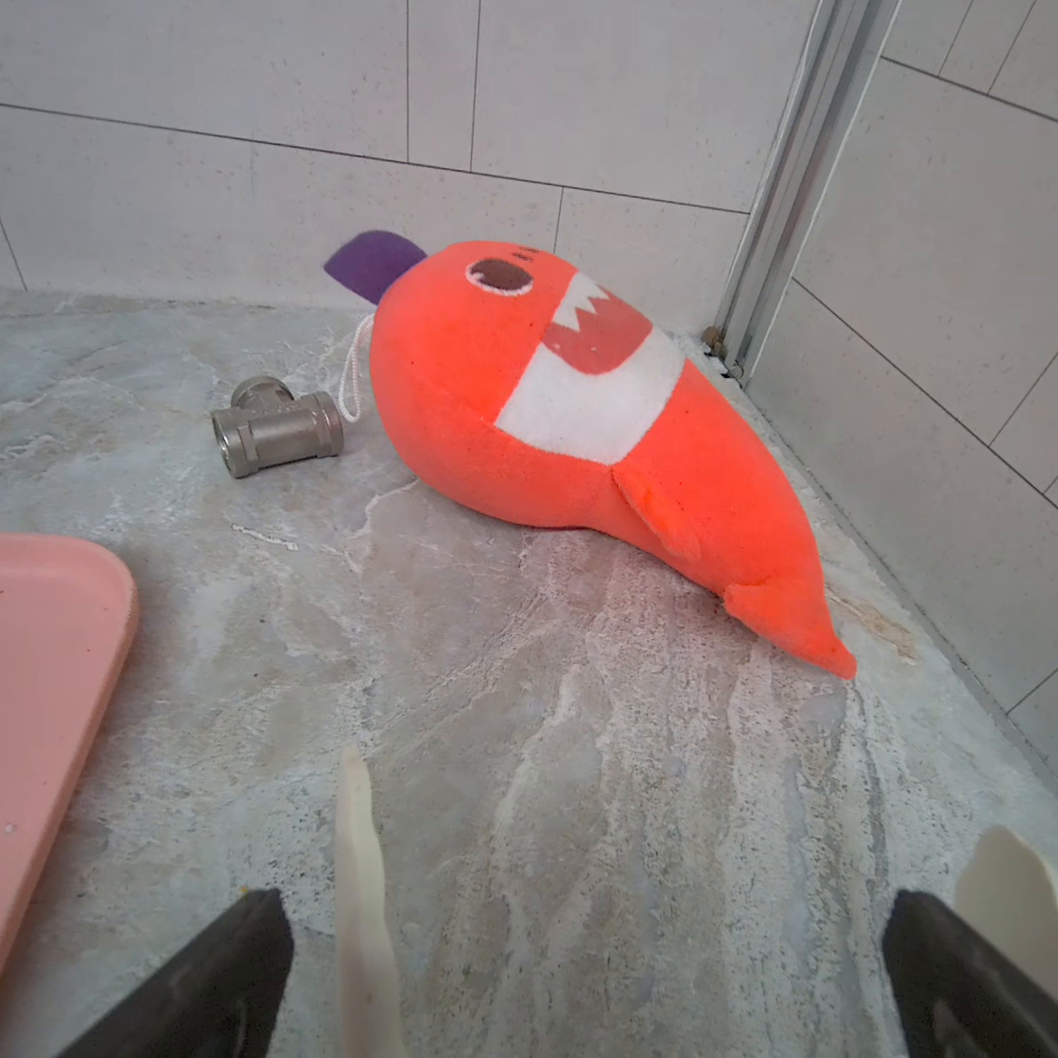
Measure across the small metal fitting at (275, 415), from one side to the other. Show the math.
Actual span ≈ 3.8 cm
Edges: (266, 375), (287, 462)
Apparent span = √((287 - 266)² + (462 - 375)²) = 89 px
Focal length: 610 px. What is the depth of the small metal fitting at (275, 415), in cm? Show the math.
Distance = focal length · actual span / apparent span = 610 · 3.8 / 89 = 26.0 cm
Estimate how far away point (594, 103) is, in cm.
37.0
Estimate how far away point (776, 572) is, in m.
0.228
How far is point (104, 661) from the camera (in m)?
0.188
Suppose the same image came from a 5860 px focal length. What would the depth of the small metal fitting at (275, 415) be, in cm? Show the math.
Distance = focal length · actual span / apparent span = 5860 · 3.8 / 89 = 250.2 cm
